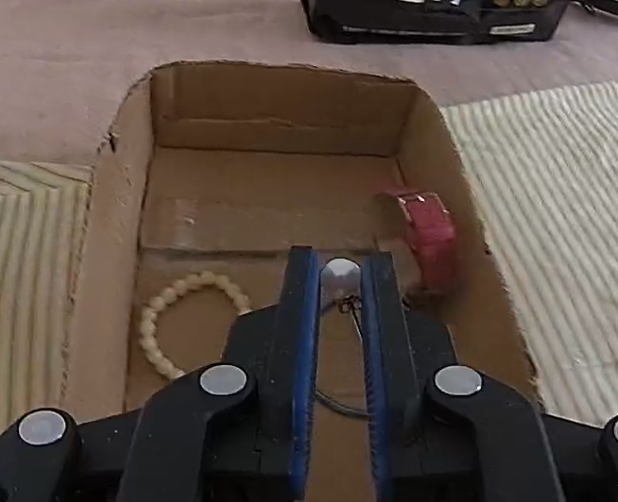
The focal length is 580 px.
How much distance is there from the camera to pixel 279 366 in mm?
91

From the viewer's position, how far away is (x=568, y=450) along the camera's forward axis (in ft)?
0.242

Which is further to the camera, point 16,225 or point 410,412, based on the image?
point 16,225

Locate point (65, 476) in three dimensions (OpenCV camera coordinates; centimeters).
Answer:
(-3.2, 3.2, 6.9)

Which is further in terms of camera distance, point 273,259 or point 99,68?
point 99,68

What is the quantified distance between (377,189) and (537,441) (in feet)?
0.932

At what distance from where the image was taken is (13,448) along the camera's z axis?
7.0 cm

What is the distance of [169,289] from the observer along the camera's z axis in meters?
0.286

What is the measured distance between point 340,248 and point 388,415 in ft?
0.774

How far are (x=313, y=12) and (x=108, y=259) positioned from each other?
27.7 centimetres

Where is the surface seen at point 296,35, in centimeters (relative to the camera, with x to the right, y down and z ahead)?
(-1.1, -17.4, 44.9)

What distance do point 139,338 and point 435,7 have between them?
34.0 cm

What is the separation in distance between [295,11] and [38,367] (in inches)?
14.16

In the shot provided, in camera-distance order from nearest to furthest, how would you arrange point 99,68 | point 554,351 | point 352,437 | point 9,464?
point 9,464 < point 352,437 < point 554,351 < point 99,68

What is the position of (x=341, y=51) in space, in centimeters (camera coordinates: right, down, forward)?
(2.5, -15.7, 44.0)

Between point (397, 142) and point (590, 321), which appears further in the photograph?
point (397, 142)

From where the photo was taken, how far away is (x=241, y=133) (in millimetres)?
344

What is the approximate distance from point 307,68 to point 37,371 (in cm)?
21.7

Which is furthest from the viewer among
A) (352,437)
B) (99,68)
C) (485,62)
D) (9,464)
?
(485,62)

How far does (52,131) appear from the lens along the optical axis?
1.155 feet

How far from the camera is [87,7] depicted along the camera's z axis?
17.47 inches

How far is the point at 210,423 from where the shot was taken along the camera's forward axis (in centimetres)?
7.8

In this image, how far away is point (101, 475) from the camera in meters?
0.075
